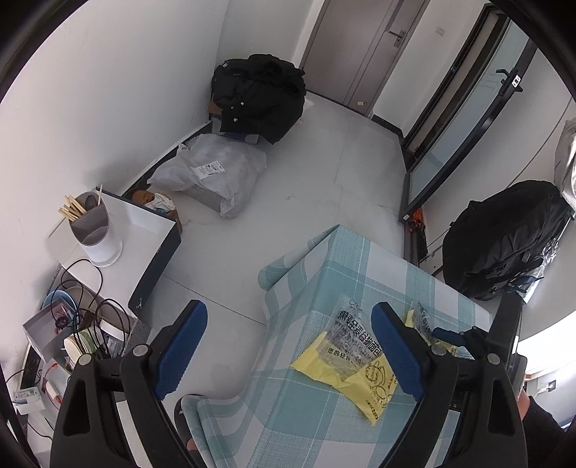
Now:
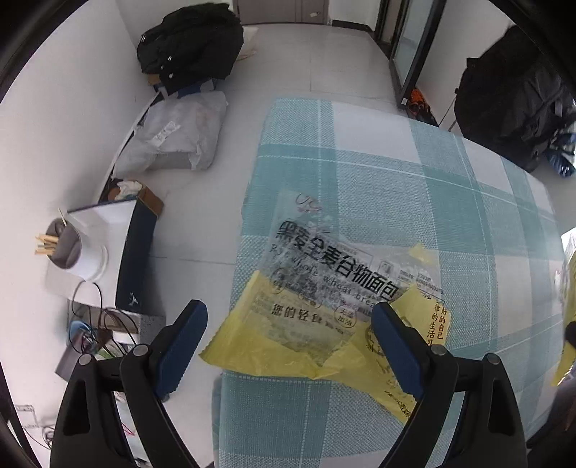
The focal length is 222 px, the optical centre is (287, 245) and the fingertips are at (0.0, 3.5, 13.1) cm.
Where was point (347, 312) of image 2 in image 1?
[359, 358]
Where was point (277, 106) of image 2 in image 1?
[341, 235]
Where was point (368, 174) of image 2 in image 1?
[377, 295]
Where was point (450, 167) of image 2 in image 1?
[421, 298]
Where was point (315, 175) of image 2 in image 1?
[353, 289]
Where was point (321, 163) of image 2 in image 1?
[357, 282]
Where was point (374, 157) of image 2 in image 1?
[382, 286]
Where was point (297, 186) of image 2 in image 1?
[344, 292]
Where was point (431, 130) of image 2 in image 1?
[418, 273]
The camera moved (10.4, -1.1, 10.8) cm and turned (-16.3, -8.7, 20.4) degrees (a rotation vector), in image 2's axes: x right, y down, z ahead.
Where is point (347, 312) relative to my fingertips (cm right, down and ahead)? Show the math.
Same point in image 1: (359, 358)
Lens distortion: too large to triangulate
Estimated depth: about 10.5 cm
Right of the camera: about 3.0 cm
Down from the camera: about 3.4 cm
From the fingertips = (right, down, depth) - fingertips = (3.0, 3.4, 10.5) - (0.0, 3.5, 13.1) = (3.0, -0.1, -2.6) cm
Between the fingers? maybe
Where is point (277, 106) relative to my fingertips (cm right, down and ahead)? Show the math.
Same point in image 1: (341, 235)
Lens distortion: significant, but it mostly cancels in the depth
Without the rotation = (341, 235) rotated by (16.3, 8.7, -20.4) degrees = (363, 141)
Disparity in x = 363 - 277 = 86 px
Pixels from centre = 363 - 287 = 76 px
Depth = (focal length * move right - pixels from centre * move ahead) / disparity = (222 * 10.4 - 76 * 10.8) / 86 = (2308.8 - 820.8) / 86 = 1488 / 86 = 17.3 cm
Right of the camera: about -0.9 cm
Down from the camera: about -12.6 cm
From the fingertips = (right, down, depth) - fingertips = (-0.9, -12.6, 17.3) - (0.0, 3.5, 13.1) = (-0.9, -16.1, 4.2) cm
Between the fingers? no
